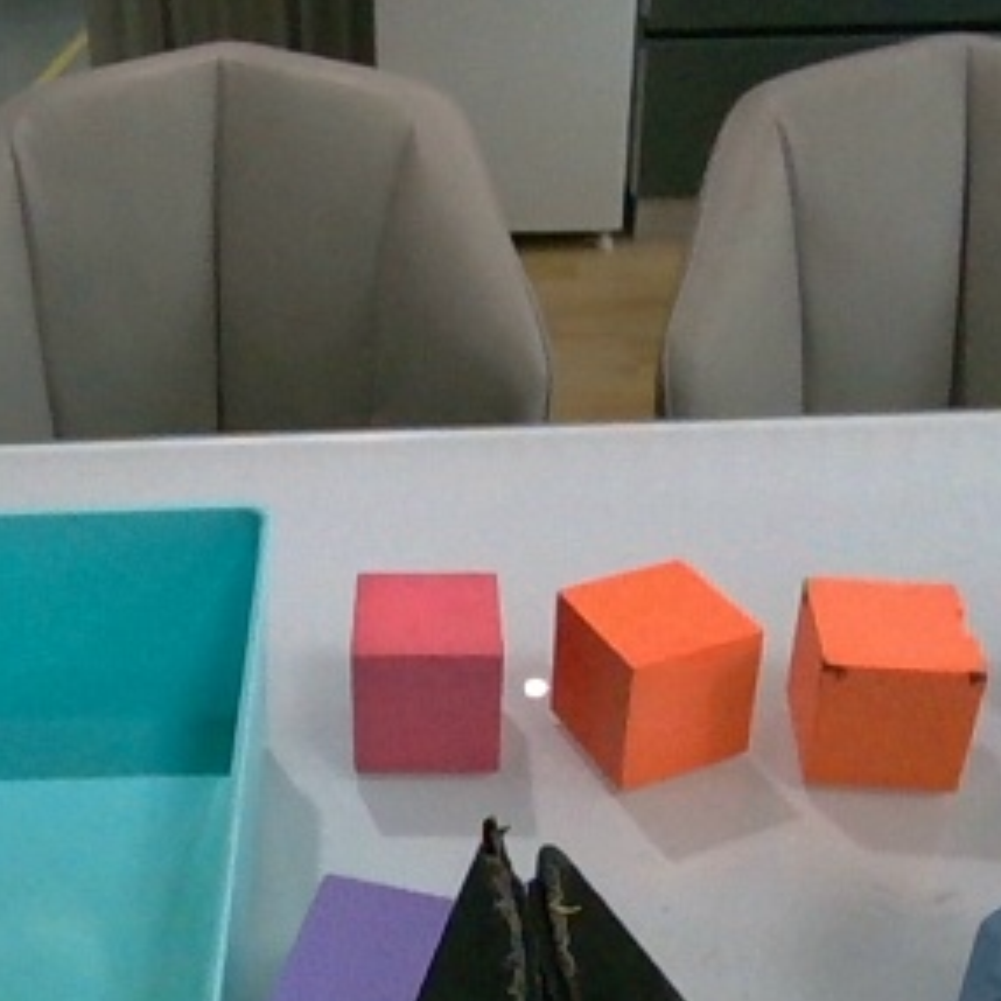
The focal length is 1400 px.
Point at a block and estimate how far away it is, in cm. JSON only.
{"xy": [656, 659], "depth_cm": 52.7}
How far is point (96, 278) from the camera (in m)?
1.03
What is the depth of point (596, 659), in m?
0.55
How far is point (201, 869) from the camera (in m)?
0.53
